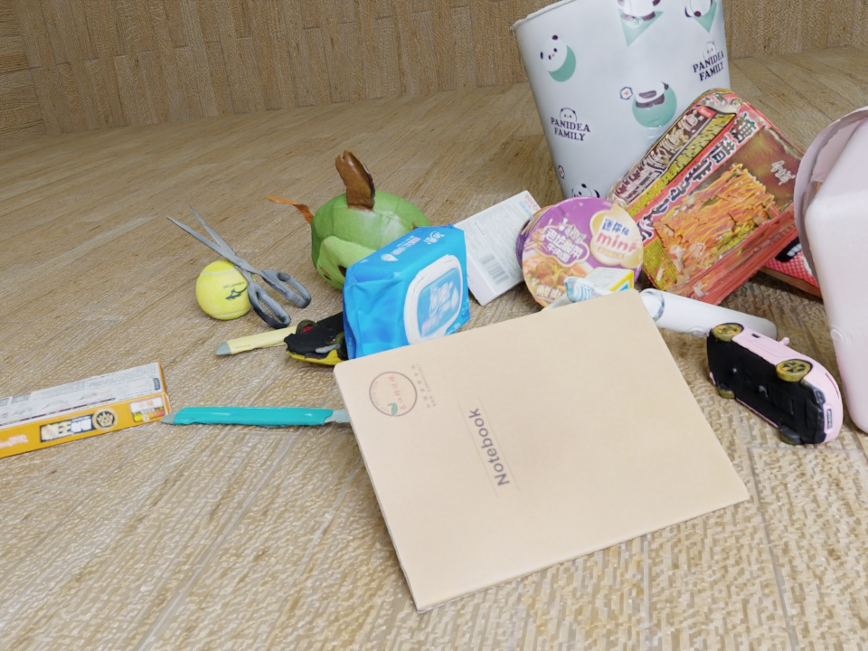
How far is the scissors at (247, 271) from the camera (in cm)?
86.8
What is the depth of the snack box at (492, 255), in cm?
87.6
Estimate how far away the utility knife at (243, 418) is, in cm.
64.6
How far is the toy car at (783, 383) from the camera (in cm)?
55.3
